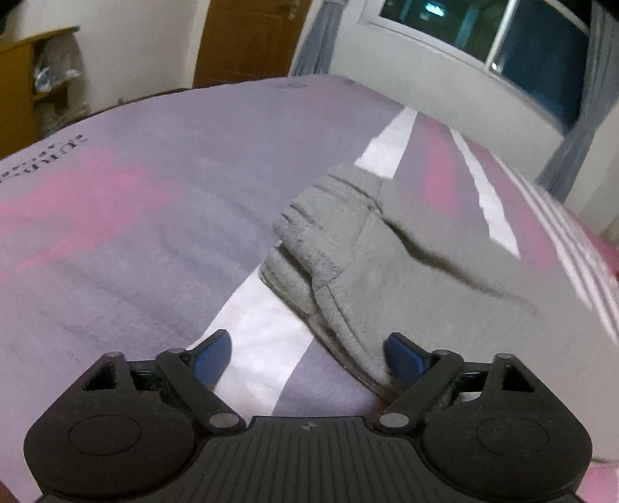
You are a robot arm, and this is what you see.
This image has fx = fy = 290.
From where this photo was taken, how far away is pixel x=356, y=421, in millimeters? 62
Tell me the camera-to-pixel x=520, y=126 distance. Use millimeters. 1379
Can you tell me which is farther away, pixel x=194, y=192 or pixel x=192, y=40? pixel x=192, y=40
